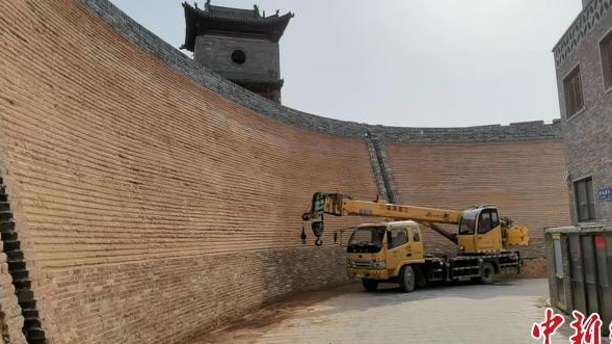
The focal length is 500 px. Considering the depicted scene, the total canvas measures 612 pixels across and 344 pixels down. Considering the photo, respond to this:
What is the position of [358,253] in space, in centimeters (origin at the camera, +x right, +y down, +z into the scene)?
(155, 237, 1465)

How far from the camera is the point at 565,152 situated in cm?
1226

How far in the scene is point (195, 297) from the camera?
931cm

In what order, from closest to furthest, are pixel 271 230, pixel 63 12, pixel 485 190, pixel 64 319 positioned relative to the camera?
pixel 64 319, pixel 63 12, pixel 271 230, pixel 485 190

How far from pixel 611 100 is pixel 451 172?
12.2 m

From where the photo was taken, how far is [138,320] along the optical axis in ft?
24.2

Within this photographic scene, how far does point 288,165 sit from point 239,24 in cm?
1462

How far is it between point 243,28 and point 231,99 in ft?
51.8

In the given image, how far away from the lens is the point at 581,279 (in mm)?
8823

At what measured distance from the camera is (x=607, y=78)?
9937 mm

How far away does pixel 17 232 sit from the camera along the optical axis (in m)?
5.05

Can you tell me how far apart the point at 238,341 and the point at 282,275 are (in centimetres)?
535

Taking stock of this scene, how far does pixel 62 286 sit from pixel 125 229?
1952 mm

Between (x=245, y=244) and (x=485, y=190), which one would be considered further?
(x=485, y=190)

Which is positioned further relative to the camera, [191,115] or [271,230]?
[271,230]

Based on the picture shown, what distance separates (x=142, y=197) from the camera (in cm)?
851

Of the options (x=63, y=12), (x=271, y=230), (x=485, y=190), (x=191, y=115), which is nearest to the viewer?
(x=63, y=12)

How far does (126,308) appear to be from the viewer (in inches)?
280

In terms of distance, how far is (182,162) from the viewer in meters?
10.4

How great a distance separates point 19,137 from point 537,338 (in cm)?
824

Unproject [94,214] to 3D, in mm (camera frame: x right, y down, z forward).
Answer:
(-2981, 600, 7012)

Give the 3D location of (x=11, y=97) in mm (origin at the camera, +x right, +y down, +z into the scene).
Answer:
(-3481, -885, 5913)

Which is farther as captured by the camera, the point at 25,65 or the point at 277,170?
the point at 277,170
